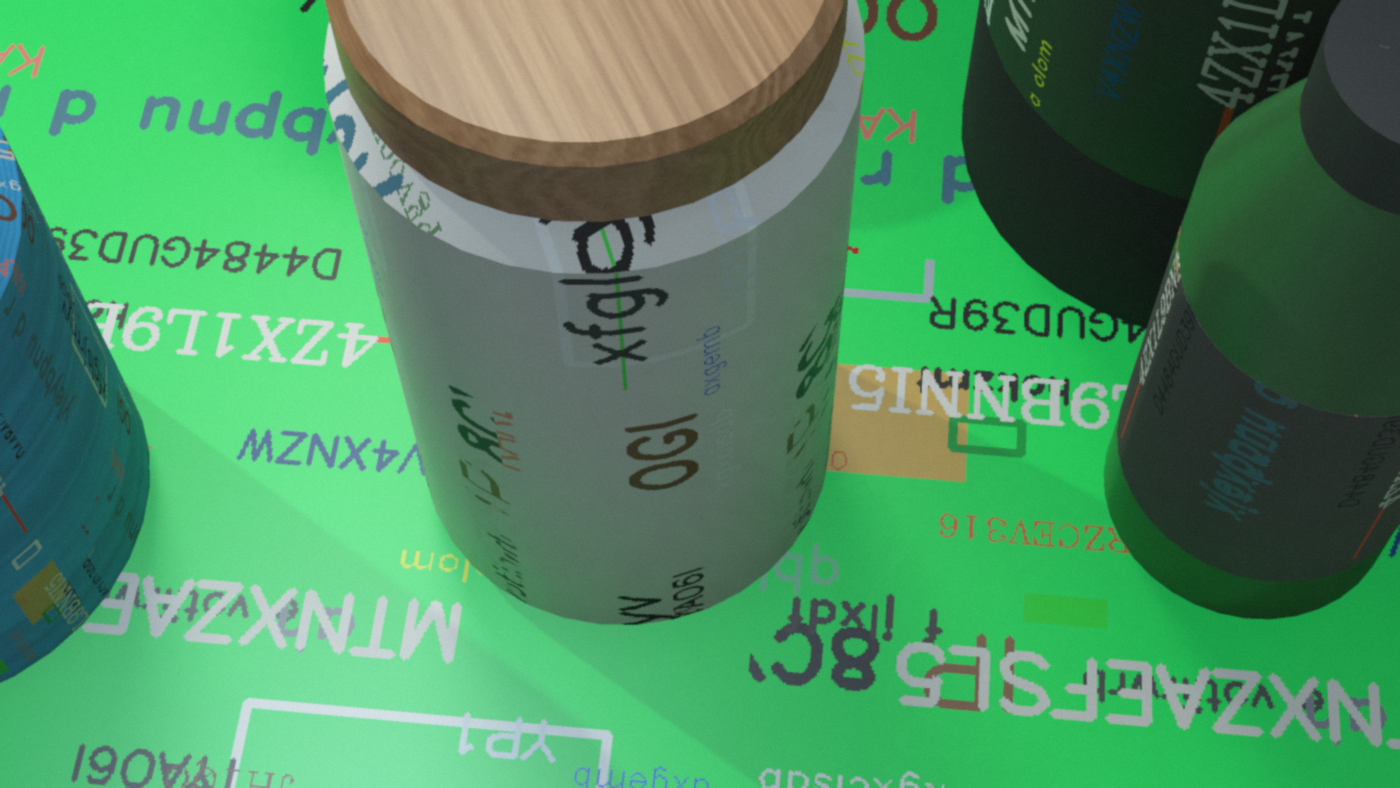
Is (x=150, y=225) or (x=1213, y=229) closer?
(x=1213, y=229)

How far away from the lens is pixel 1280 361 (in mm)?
290

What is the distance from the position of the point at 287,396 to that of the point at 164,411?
0.022m

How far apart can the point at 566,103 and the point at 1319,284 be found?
104mm

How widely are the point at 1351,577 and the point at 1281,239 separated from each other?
0.089 meters

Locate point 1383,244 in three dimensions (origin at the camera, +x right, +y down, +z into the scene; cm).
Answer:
(8.7, -1.9, 27.4)

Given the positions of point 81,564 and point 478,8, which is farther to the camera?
point 81,564

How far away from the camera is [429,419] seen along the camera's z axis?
0.315 meters

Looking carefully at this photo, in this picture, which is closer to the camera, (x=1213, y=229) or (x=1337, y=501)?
(x=1213, y=229)

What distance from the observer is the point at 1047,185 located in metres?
0.367

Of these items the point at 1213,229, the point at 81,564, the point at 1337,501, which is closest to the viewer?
the point at 1213,229

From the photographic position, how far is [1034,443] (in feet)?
1.219

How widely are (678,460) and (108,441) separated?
9.7 centimetres

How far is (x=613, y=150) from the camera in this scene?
0.243m

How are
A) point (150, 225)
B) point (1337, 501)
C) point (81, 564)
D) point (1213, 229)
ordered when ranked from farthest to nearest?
1. point (150, 225)
2. point (81, 564)
3. point (1337, 501)
4. point (1213, 229)

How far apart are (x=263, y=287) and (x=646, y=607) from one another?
0.326 feet

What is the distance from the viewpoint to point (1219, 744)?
1.130 ft

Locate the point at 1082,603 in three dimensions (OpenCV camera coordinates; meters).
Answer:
(0.064, 0.035, 0.357)

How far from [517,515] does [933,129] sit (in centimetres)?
12.9

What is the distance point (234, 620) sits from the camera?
1.170ft

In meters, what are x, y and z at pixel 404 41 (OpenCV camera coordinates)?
(-0.034, -0.041, 0.249)

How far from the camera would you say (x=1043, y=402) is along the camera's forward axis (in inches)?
14.78

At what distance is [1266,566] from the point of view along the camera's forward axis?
337mm
